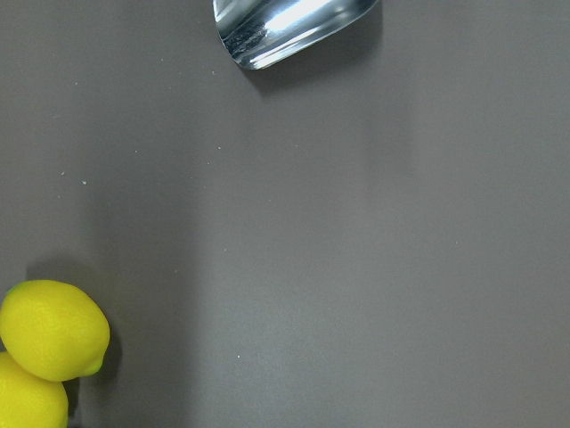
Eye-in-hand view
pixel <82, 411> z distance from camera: 359 millimeters
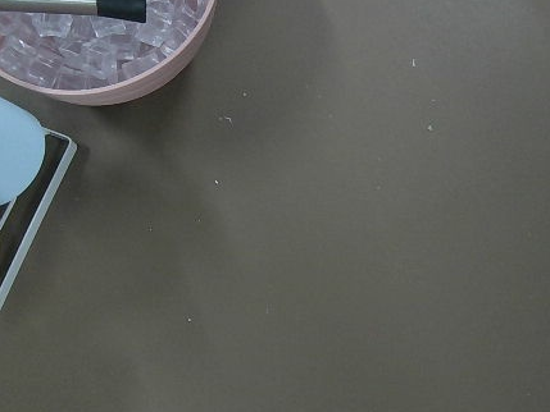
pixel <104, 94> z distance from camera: 412 millimeters
